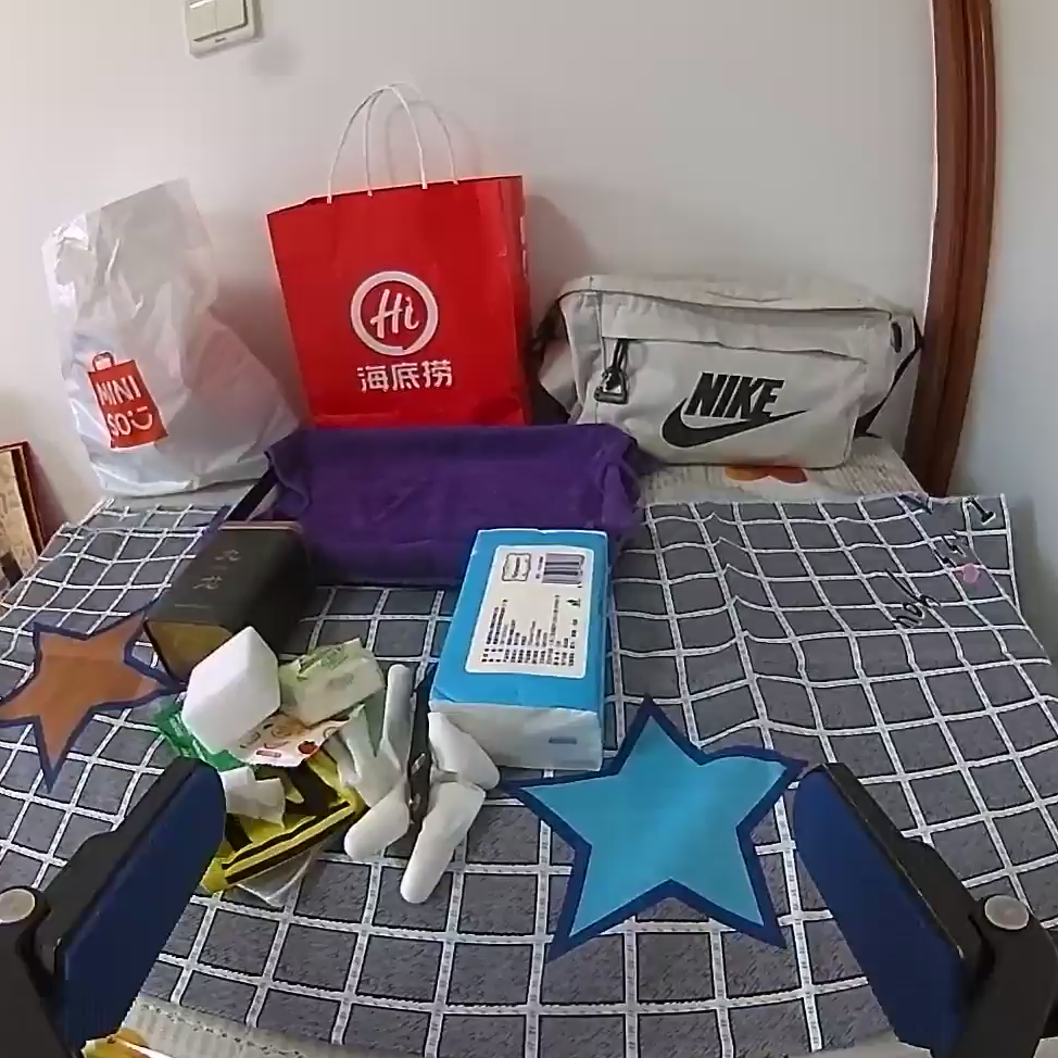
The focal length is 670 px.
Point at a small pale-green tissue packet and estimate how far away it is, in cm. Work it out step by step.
Pixel: (332, 680)
Opposite edges: (315, 650), (341, 715)
Apparent size = √((341 - 315)² + (715 - 650)²) = 70 px
Real size ≈ 4.0 cm
Distance = focal length · real size / apparent size = 670 · 4.0 / 70 = 38.3 cm
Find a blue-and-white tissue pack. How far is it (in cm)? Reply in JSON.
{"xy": [533, 649], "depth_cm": 36.5}
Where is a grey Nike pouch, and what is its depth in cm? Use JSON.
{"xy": [723, 387], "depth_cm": 58.6}
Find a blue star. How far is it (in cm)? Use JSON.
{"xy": [659, 827], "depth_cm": 32.5}
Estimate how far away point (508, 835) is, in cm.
33.0
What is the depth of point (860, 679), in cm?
39.2
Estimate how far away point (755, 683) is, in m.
0.387
